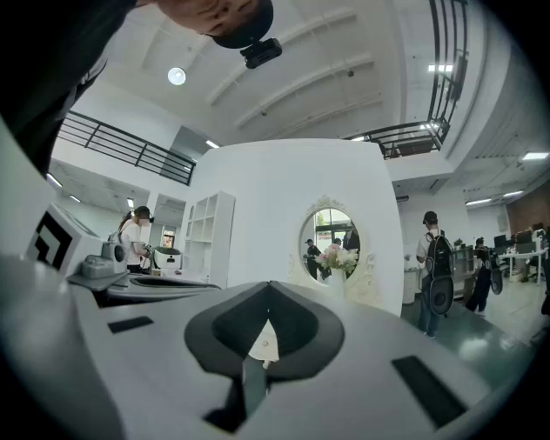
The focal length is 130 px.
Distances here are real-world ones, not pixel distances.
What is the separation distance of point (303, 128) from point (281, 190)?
13.409 feet

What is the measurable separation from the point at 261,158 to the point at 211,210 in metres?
0.921

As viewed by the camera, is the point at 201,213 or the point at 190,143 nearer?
the point at 201,213

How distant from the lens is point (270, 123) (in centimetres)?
394.8

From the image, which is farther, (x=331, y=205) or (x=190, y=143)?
(x=190, y=143)

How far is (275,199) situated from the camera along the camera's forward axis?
3.990ft

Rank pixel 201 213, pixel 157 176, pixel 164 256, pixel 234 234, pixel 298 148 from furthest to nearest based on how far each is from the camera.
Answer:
pixel 157 176, pixel 164 256, pixel 201 213, pixel 234 234, pixel 298 148

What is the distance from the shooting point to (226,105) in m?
3.458

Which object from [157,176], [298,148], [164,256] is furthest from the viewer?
[157,176]

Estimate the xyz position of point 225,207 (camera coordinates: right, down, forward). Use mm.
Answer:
(-609, -157, 1559)

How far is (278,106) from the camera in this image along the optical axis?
11.101ft

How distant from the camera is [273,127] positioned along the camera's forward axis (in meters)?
4.104

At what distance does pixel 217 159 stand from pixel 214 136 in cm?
260.9

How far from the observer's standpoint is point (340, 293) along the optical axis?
2.149ft

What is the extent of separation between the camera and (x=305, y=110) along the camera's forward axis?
3397mm

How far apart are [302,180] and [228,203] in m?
0.978

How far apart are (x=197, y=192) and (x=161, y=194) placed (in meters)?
1.385

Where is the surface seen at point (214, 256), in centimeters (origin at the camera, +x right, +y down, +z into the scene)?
(-67.7, 41.7, 136.1)

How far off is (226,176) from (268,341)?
82.21 inches

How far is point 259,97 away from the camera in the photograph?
327.9cm

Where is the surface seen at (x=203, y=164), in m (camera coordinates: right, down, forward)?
(-1.880, -1.458, 3.033)

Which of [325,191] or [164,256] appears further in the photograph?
[164,256]

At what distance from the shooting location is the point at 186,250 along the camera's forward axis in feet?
6.172
